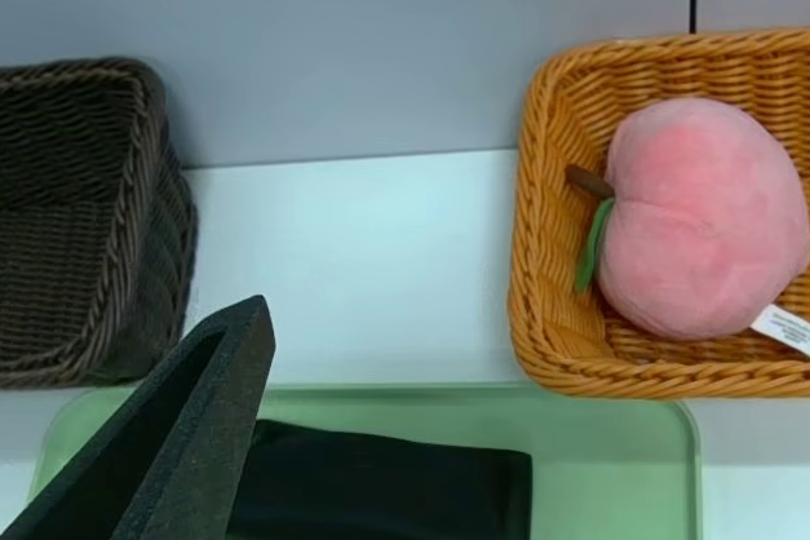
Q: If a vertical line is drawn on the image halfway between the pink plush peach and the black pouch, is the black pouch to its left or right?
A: left
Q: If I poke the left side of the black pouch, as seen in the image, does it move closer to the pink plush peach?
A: yes
